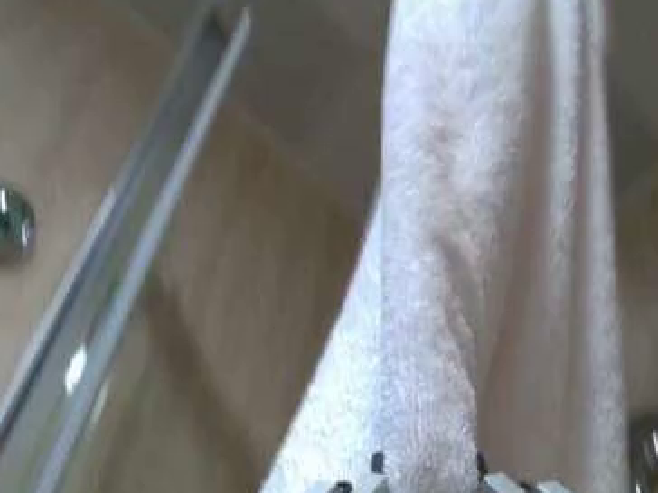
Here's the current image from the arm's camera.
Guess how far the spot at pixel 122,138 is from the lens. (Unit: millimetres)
The spot at pixel 122,138 sits about 1093 millimetres away.
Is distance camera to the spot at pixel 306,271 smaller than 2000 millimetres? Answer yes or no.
yes
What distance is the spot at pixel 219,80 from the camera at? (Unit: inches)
The depth is 26.7 inches.
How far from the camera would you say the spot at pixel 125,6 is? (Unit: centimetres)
121.1 centimetres, roughly.
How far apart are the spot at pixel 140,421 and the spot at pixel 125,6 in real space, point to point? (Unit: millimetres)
Straight line: 623 millimetres.
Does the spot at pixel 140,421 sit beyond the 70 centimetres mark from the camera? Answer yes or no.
yes
